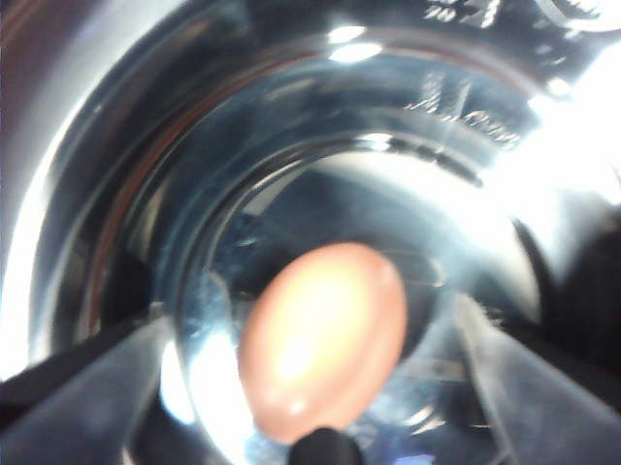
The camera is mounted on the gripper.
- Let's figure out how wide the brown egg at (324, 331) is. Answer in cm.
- Maybe 4.0 cm.
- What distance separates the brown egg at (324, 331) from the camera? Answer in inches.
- The depth is 4.2 in.
